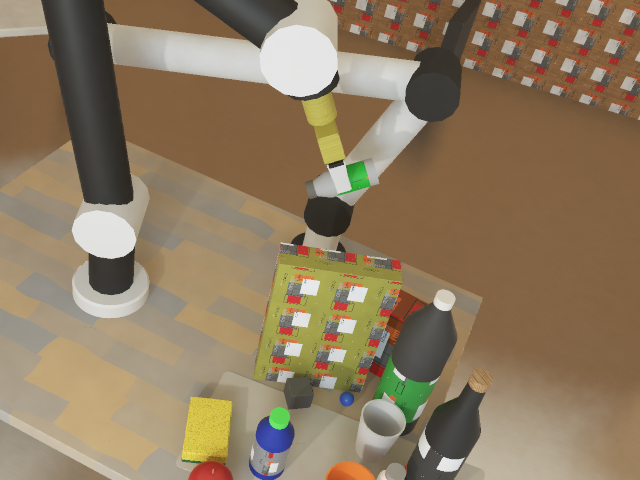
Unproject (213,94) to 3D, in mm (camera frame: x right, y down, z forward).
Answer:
(-471, -643, 3220)

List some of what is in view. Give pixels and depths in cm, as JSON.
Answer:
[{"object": "cube", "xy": [298, 392], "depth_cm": 125.7}]

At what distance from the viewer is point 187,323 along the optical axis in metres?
1.377

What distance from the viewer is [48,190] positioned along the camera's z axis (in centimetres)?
157.6

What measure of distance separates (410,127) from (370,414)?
1.653 feet

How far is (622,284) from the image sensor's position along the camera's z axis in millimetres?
2789

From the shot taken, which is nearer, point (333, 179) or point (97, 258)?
point (333, 179)

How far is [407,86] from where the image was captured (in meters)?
1.231

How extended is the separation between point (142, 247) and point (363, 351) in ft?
1.755

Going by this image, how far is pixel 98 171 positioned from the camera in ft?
3.803

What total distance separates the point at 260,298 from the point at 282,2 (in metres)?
0.655

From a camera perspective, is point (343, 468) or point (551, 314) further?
point (551, 314)

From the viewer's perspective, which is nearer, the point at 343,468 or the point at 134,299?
the point at 343,468

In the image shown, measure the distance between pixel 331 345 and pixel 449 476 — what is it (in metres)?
0.287

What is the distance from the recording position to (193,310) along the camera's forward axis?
4.606 feet

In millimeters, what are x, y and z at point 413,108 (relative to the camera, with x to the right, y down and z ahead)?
(160, -225, 1249)

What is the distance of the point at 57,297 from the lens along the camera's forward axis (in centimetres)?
136.1

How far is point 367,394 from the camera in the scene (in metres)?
1.336
